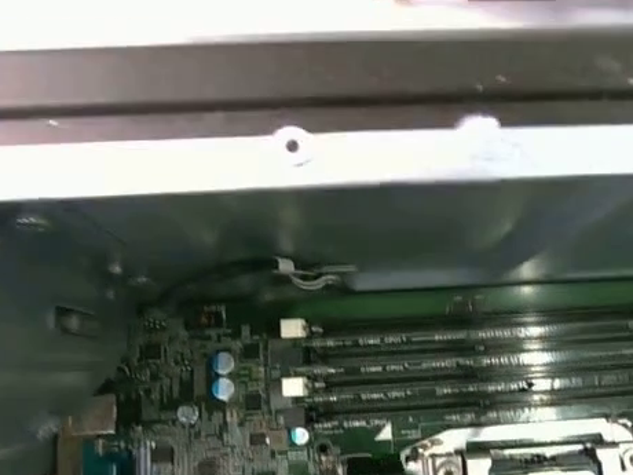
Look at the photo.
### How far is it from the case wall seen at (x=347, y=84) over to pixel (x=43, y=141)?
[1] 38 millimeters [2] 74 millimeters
[1]

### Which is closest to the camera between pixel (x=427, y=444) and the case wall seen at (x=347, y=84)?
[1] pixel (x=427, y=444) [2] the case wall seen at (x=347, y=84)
[2]

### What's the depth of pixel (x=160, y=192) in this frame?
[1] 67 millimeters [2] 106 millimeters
[1]

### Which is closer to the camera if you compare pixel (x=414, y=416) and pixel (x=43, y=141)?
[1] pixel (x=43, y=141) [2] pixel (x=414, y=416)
[1]

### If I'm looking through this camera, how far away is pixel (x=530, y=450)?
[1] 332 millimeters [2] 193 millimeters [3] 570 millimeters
[2]

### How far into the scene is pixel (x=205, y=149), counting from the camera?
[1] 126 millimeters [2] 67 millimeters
[2]

